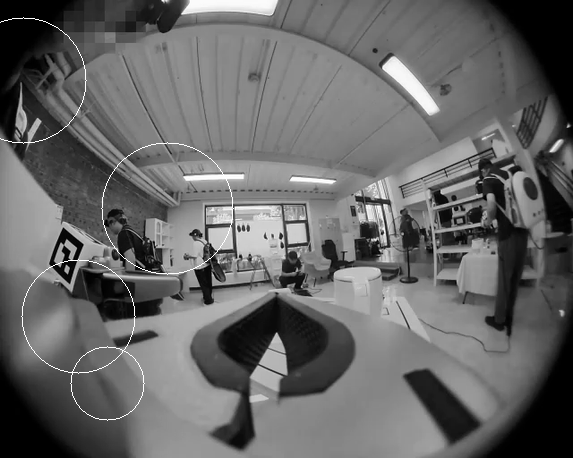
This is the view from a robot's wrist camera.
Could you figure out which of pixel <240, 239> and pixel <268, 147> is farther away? Pixel <240, 239>.
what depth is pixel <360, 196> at 15.8 feet.
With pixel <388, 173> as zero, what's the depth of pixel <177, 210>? 2.5 feet.
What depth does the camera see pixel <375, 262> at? 10.4 feet.
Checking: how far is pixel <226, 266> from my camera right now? 13.2 feet.
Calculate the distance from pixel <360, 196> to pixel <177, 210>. 21.2 feet.
